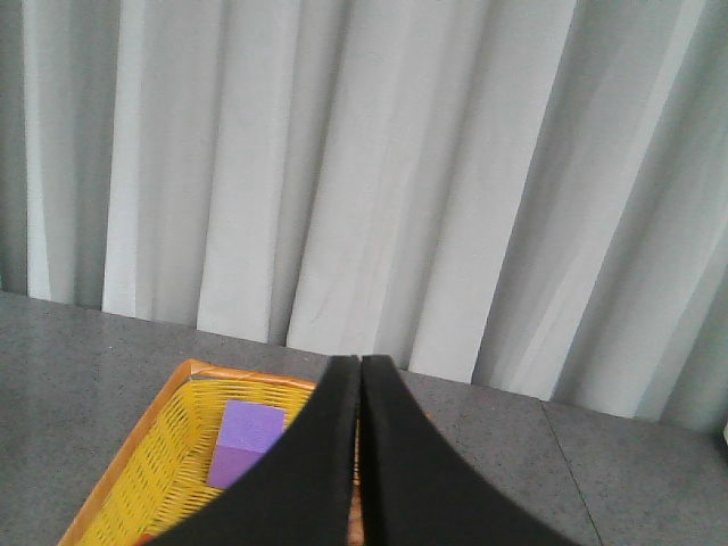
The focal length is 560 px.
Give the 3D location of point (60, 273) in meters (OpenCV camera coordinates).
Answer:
(-0.429, 0.020, 0.810)

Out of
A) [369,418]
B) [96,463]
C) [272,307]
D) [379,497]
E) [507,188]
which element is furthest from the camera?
[272,307]

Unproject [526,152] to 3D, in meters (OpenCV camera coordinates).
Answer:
(0.199, -0.128, 0.675)

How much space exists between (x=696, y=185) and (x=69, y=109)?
79.5 cm

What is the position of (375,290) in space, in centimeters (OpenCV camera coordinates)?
(2.2, 4.3, 77.8)

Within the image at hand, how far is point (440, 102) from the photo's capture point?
69.9cm

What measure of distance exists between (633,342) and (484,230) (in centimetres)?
27.9

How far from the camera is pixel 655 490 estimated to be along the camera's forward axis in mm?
701

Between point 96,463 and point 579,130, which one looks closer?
point 96,463

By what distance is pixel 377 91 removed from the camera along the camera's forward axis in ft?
2.195

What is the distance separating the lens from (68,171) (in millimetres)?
755

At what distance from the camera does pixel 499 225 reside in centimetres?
71.7

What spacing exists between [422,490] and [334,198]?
0.671 meters

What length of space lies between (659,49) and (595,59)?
6.7 cm

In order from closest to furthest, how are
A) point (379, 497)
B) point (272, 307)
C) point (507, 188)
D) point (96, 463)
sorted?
1. point (379, 497)
2. point (96, 463)
3. point (507, 188)
4. point (272, 307)

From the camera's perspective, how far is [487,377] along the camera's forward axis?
33.44 inches

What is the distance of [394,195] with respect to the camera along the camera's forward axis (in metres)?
0.724

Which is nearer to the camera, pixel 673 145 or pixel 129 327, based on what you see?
pixel 673 145

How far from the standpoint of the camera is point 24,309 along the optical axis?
0.764 metres

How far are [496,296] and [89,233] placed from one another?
1.936 ft

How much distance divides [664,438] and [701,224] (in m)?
0.319

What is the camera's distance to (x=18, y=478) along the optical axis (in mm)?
527

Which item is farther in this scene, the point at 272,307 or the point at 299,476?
the point at 272,307
